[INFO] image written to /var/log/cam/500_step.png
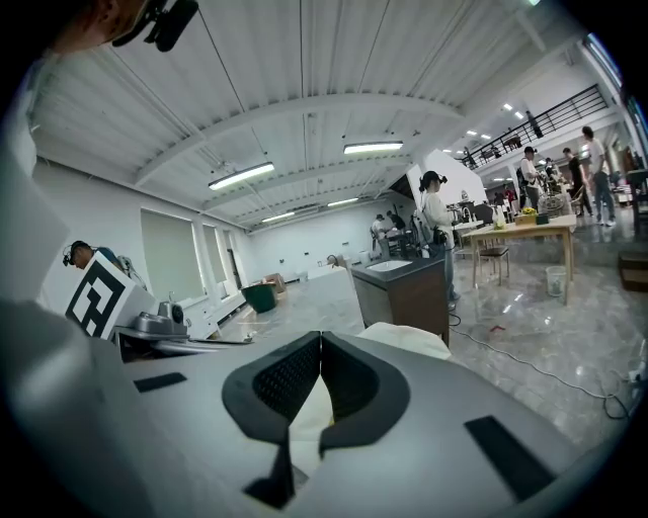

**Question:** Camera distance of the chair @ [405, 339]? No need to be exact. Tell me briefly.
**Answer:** Measured from the camera, the chair @ [405, 339] is 0.6 m away.

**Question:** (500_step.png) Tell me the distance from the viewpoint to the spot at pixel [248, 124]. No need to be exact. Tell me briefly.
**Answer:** The spot at pixel [248, 124] sits 1.4 m from the camera.

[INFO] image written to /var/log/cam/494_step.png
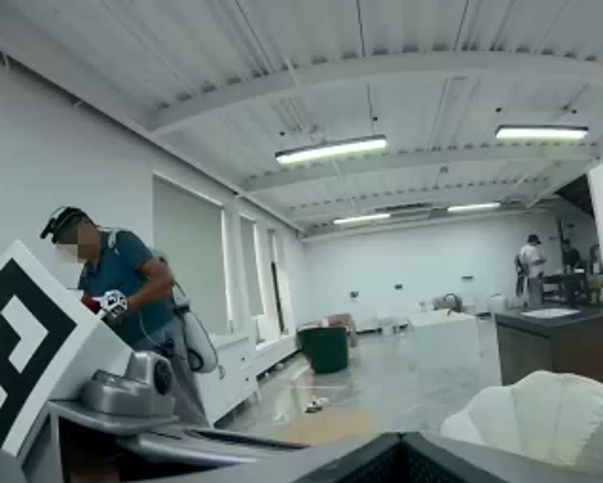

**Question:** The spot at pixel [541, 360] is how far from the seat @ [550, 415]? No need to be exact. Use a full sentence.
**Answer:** Measured in 3D, the distance from the seat @ [550, 415] to the spot at pixel [541, 360] is 0.4 m.

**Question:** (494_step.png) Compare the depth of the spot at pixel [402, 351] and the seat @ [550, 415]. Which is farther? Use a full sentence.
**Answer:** From the camera's viewpoint, the farther of the spot at pixel [402, 351] and the seat @ [550, 415] is the spot at pixel [402, 351].

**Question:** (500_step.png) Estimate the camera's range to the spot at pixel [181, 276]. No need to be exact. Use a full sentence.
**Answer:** The spot at pixel [181, 276] appears at a camera distance of 2.5 m.

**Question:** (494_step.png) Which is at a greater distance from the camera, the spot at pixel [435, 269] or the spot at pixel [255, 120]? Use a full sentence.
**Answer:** Seen from the camera, of the spot at pixel [435, 269] and the spot at pixel [255, 120] the further one is the spot at pixel [435, 269].

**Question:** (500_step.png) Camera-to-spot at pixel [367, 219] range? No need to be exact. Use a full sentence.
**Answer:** The camera sees the spot at pixel [367, 219] at a depth of 4.8 m.

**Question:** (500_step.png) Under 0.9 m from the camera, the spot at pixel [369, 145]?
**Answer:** no

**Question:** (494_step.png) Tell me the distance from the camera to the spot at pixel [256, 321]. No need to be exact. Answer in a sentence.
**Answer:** The distance from the camera to the spot at pixel [256, 321] comes out to 4.8 m.

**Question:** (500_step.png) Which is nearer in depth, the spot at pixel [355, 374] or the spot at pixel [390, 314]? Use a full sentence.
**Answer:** For the spot at pixel [355, 374] versus the spot at pixel [390, 314], closer to the camera is the spot at pixel [355, 374].

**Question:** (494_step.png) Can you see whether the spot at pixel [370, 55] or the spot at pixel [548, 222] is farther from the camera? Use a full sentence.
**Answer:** Between the spot at pixel [370, 55] and the spot at pixel [548, 222], the one lying at greater depth is the spot at pixel [548, 222].

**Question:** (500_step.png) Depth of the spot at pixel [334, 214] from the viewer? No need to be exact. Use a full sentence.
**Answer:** From where the picture was taken, the spot at pixel [334, 214] is about 4.8 m away.

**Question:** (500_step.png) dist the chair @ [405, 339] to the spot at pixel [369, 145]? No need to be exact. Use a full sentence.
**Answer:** Taking depth into account, the chair @ [405, 339] and the spot at pixel [369, 145] are 2.9 m apart.

